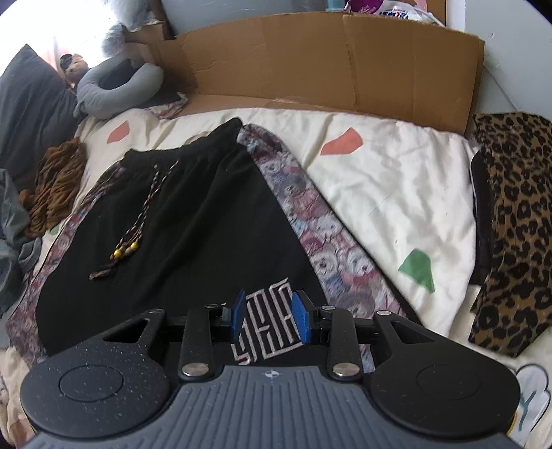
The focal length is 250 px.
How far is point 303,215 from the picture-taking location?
12.92 inches

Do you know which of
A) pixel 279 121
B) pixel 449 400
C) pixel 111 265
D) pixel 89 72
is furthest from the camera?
pixel 89 72

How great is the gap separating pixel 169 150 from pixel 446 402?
1.753 feet

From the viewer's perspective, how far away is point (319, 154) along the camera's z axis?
39.7cm

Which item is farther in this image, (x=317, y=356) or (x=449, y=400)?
(x=317, y=356)

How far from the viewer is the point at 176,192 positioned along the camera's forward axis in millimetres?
369

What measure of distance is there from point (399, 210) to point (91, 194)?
601 mm

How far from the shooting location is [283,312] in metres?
0.262

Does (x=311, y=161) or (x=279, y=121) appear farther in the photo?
(x=279, y=121)

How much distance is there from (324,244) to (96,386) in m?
0.277

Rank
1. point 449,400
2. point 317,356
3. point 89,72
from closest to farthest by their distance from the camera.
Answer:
point 449,400
point 317,356
point 89,72

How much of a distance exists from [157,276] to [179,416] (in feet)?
0.975

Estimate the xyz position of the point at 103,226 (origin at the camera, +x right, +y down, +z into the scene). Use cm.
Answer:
(-31.2, -1.4, 39.9)

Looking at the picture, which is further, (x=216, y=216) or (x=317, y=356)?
(x=216, y=216)

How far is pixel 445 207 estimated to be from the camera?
28.5cm

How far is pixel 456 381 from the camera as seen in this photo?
0.144 feet

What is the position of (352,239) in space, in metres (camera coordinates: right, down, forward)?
(0.092, 0.006, 0.290)

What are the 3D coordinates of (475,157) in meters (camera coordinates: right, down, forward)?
(0.313, -0.118, 0.293)

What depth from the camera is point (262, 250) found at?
12.27 inches

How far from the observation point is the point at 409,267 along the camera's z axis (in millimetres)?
259

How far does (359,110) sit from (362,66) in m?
0.102

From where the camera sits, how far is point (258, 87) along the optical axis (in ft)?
1.900

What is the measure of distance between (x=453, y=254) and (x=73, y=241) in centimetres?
64.8
